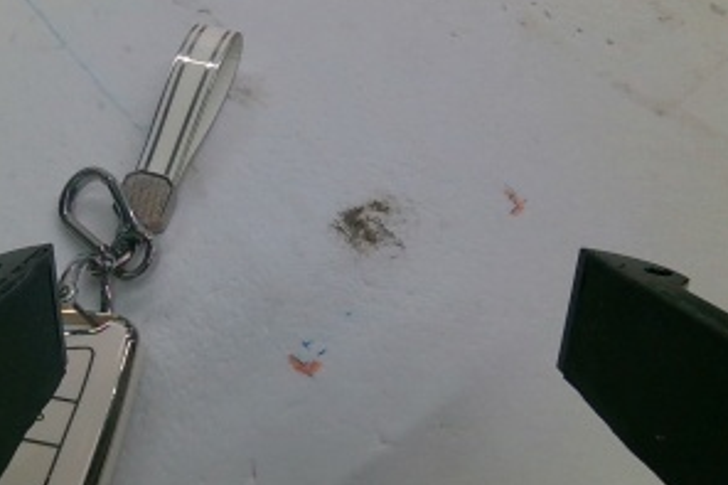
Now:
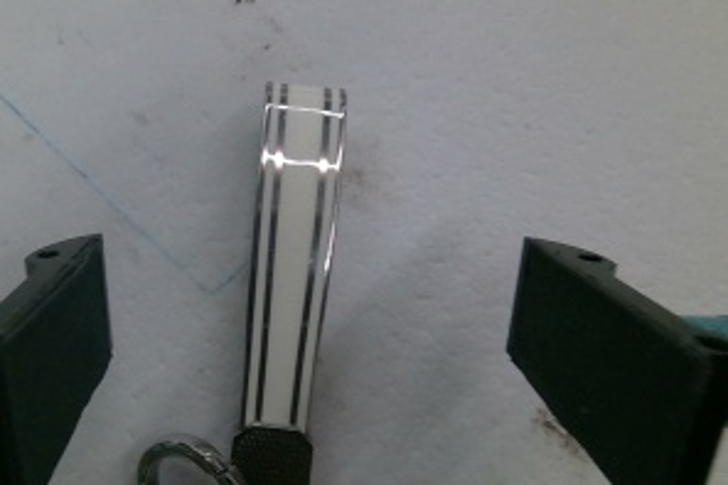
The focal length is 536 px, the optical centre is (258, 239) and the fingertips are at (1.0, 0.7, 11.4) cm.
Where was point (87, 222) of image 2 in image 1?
[79, 88]
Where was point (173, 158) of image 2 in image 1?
[140, 68]
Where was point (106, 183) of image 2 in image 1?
[97, 72]
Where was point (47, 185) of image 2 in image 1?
[62, 69]
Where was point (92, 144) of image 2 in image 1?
[95, 55]
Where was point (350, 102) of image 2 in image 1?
[243, 42]
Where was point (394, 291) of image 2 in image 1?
[255, 147]
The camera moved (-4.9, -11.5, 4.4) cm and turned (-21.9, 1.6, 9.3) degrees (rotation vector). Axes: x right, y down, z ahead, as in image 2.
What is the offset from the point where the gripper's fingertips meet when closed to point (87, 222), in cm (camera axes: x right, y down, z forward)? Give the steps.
Match in image 1: (79, 88)
Lens distortion: small
Corrected for the turn = (79, 88) rotated by (21.9, -1.6, -9.3) degrees = (-22, -134)
Parallax in y = -134 - 222 = -356 px
Pixels from centre = -134 - 239 = -373 px
Depth = (focal length × move down - pixels from centre × move ahead) / parallax = (536 × (-11.5) - (-373) × 4.4) / (-356) = (-6164 - (-1641.2)) / (-356) = -4522.8 / (-356) = 12.7 cm
Right of the camera = (x - centre x) × depth / focal length = (87 - 258) × 12.7 / 536 = -4.1 cm
Down from the camera = (y - centre y) × depth / focal length = (222 - 239) × 12.7 / 536 = -0.4 cm
Offset = (right, down, depth) - fingertips = (-4.1, -0.4, 12.7) - (1.0, 0.7, 11.4) = (-5.1, -1.1, 1.3) cm
Is that point where the fingertips would close? no
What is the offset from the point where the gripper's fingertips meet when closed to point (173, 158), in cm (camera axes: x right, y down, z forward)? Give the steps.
Match in image 1: (140, 68)
Lens distortion: small
Corrected for the turn = (140, 68) rotated by (21.9, -1.6, -9.3) degrees = (44, -175)
Parallax in y = -175 - 158 = -333 px
Pixels from centre = -175 - 239 = -414 px
Depth = (focal length × move down - pixels from centre × move ahead) / parallax = (536 × (-11.5) - (-414) × 4.4) / (-333) = (-6164 - (-1821.6)) / (-333) = -4342.4 / (-333) = 13.0 cm
Right of the camera = (x - centre x) × depth / focal length = (173 - 258) × 13.0 / 536 = -2.1 cm
Down from the camera = (y - centre y) × depth / focal length = (158 - 239) × 13.0 / 536 = -2.0 cm
Offset = (right, down, depth) - fingertips = (-2.1, -2.0, 13.0) - (1.0, 0.7, 11.4) = (-3.1, -2.7, 1.6) cm
Is that point where the fingertips would close? no
